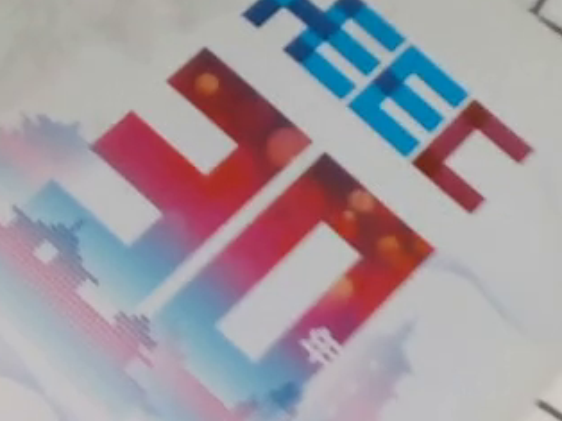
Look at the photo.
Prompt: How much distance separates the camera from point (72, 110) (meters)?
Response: Around 0.344 m.

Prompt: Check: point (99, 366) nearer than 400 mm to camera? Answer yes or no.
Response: Yes.

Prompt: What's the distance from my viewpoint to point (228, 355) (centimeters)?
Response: Around 32.0 cm.

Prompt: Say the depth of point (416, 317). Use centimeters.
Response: Around 33.0 cm.

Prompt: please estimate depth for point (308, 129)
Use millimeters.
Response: Around 348 mm.

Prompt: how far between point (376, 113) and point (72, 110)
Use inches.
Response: Around 3.8 in.

